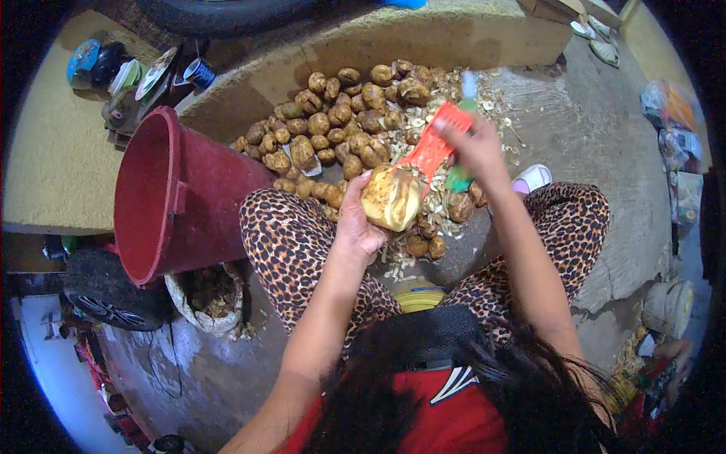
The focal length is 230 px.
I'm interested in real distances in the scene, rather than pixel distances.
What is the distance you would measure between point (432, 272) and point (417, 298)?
0.299 m

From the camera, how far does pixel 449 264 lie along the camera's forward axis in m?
0.722

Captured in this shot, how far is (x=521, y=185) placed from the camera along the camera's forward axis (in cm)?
58.9

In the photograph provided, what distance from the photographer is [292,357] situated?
0.941ft

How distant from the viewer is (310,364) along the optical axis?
11.22 inches

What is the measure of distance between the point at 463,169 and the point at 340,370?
29.4 cm

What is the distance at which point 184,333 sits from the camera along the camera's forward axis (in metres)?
0.931

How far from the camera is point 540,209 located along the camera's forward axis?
34.0cm

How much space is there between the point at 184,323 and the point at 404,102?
1.520 m

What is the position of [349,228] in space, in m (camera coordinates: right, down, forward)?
(-0.017, 0.004, 0.311)

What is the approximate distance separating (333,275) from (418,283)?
50.5 cm

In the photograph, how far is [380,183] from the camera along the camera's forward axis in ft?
0.992

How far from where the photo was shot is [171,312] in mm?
1007

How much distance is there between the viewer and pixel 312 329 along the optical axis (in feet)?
0.973

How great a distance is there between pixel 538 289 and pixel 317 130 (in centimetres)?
73.0

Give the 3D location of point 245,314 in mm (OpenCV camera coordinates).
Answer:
(-481, 367, 833)

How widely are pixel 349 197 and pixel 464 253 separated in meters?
0.546

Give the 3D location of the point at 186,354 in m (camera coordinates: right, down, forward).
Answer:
(-1.022, 0.750, 0.916)
